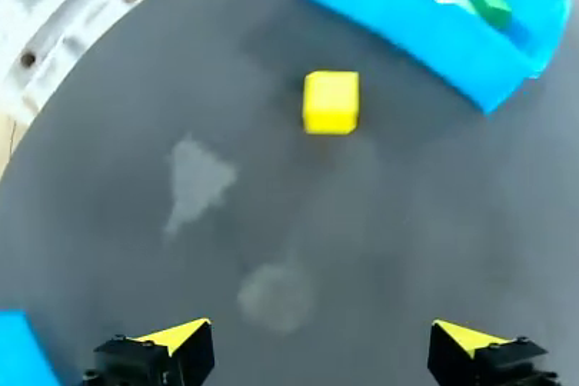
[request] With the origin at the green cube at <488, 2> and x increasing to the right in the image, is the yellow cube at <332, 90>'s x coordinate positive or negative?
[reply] Negative.
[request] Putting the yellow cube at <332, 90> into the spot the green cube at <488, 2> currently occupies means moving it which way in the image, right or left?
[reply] Right.
